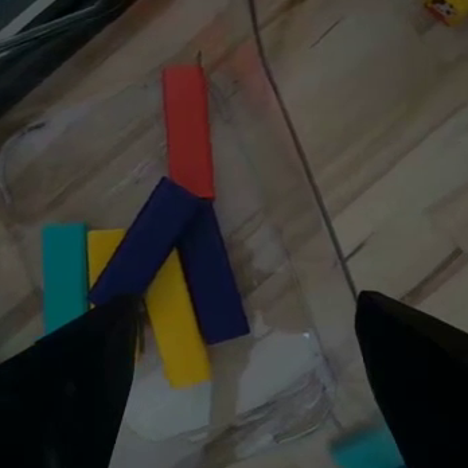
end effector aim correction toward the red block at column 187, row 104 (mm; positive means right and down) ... -26, -43
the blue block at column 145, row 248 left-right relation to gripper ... left
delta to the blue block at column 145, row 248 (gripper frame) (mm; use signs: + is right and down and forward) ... -46, 26, 112
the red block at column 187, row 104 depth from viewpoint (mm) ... 242
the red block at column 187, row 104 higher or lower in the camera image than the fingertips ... higher
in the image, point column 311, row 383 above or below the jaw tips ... below
